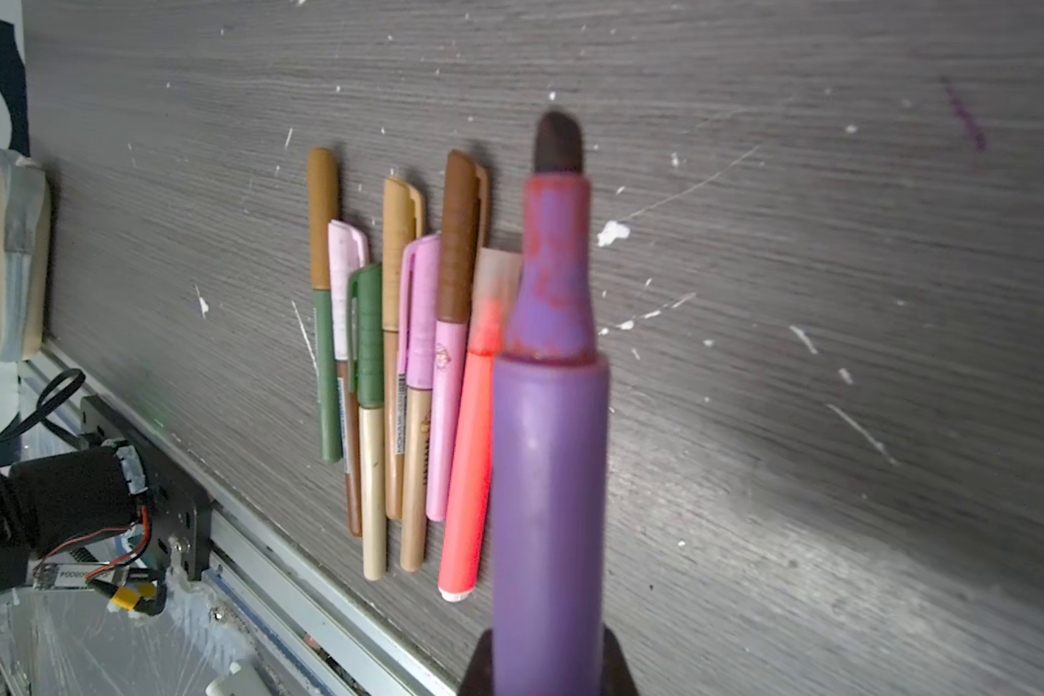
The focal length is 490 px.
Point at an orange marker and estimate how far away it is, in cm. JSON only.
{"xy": [499, 265], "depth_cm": 17.4}
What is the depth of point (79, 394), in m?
0.445
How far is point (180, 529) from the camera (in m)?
0.333
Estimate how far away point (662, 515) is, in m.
0.162
